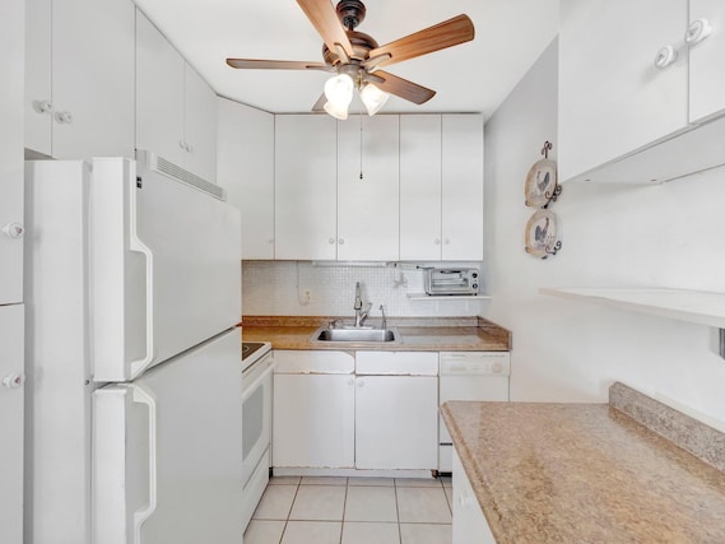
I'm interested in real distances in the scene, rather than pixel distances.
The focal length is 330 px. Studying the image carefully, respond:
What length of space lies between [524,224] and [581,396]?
0.92 metres

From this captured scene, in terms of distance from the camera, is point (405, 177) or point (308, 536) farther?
point (405, 177)

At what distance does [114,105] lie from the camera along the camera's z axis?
128 centimetres

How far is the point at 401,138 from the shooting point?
227 centimetres

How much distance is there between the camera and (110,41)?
4.10 ft

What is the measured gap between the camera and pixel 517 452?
0.84m

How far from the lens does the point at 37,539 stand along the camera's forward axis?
2.33ft

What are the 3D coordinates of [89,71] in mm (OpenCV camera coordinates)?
(-936, -688, 1168)

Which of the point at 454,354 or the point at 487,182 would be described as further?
the point at 487,182

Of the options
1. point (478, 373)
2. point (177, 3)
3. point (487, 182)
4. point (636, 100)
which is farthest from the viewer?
point (487, 182)

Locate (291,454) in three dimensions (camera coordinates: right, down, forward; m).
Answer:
(-0.43, 1.12, 2.05)

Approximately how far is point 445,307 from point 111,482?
222 centimetres

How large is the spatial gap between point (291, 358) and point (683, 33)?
2034 mm

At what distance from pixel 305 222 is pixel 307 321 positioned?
78 centimetres

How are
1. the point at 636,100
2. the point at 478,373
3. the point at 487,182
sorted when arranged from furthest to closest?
the point at 487,182 → the point at 478,373 → the point at 636,100

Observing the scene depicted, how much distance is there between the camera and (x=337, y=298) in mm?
2594

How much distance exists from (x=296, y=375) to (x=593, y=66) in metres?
1.95

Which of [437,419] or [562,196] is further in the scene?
[437,419]

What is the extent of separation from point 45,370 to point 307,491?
1.71 metres

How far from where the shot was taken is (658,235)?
96 cm

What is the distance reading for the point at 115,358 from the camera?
0.72 m

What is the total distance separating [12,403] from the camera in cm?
66

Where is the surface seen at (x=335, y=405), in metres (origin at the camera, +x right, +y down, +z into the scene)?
(-0.16, 0.82, 2.04)
